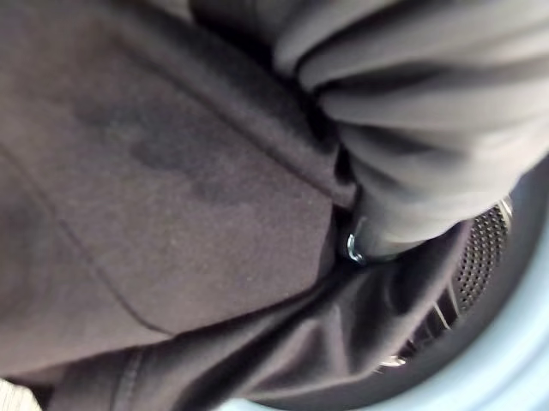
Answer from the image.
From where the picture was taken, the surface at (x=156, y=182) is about 0.07 metres away.
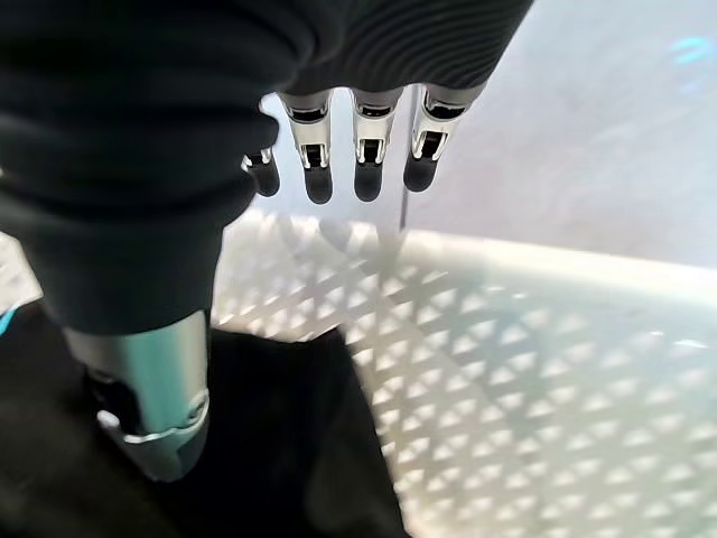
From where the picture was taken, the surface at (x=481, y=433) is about 0.19 metres away.
